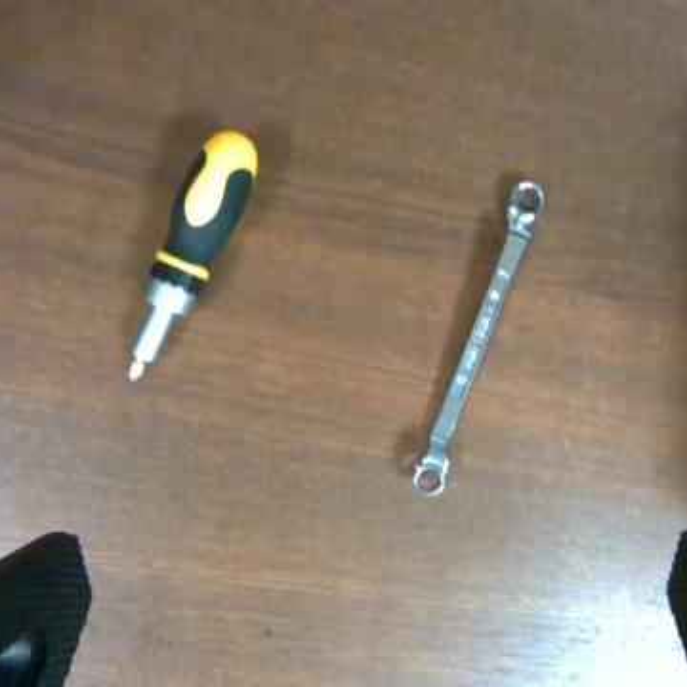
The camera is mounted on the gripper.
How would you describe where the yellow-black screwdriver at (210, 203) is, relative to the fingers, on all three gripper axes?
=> left: 7.5 cm, up: 0.9 cm, forward: 19.7 cm
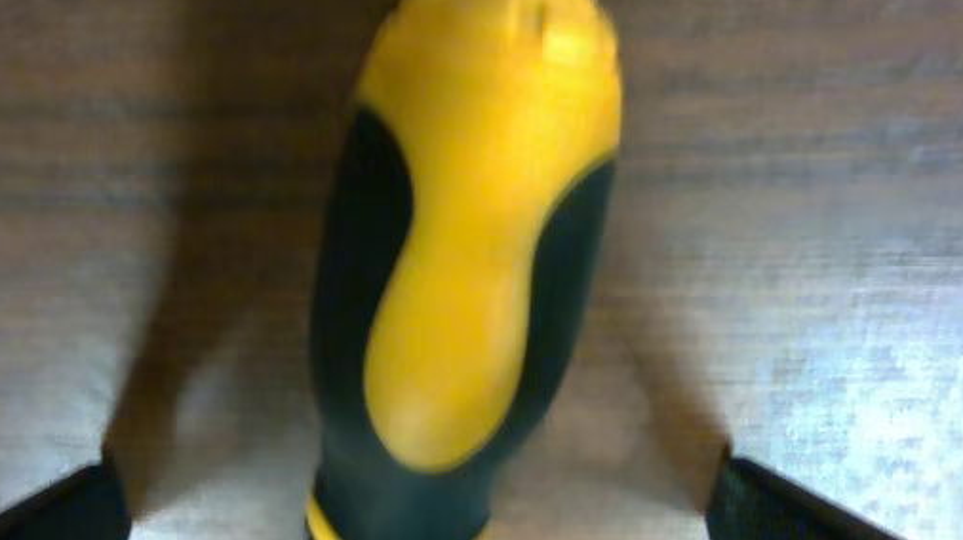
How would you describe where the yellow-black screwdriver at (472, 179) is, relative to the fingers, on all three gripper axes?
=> right: 0.5 cm, up: 5.7 cm, back: 2.1 cm
